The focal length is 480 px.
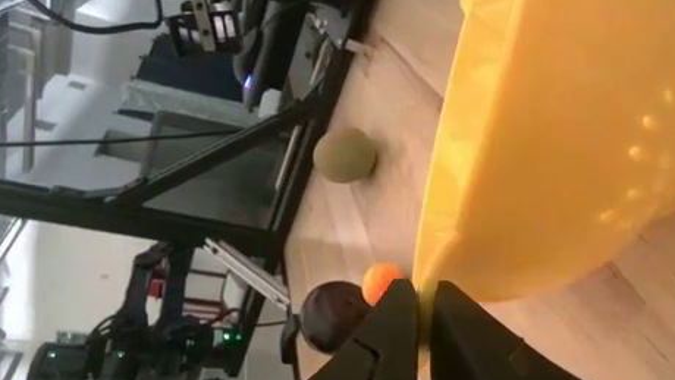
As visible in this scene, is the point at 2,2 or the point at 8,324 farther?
the point at 8,324

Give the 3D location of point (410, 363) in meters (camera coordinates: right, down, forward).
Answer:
(0.010, 0.025, 0.065)

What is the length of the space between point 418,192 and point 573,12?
25.0 cm

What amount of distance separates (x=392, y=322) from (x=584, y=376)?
0.14 meters

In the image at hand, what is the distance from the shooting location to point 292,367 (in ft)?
1.79

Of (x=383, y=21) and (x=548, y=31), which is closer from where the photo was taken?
(x=548, y=31)

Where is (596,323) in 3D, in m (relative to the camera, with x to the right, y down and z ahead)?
(0.103, 0.053, 0.176)

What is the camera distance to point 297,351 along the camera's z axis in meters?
0.54

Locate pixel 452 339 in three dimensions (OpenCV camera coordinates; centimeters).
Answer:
(2.0, 2.6, 7.8)

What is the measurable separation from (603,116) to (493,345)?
0.07m

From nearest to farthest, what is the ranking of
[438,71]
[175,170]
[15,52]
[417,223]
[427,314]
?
[427,314] < [417,223] < [438,71] < [175,170] < [15,52]

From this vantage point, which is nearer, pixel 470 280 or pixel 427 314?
pixel 427 314

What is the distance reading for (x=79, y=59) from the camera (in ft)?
17.09

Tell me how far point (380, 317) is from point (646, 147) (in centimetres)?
8.3

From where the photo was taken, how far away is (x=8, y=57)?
4.58 metres

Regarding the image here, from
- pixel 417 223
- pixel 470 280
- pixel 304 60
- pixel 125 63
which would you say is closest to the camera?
pixel 470 280

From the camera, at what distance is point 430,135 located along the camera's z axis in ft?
1.14

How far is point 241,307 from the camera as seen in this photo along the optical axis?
32.05 inches

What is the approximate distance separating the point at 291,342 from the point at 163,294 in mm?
407

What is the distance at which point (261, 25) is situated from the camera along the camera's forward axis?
1.00 metres

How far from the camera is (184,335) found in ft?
2.57

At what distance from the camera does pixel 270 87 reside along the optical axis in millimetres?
989

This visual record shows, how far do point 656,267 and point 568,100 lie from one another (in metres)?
0.10
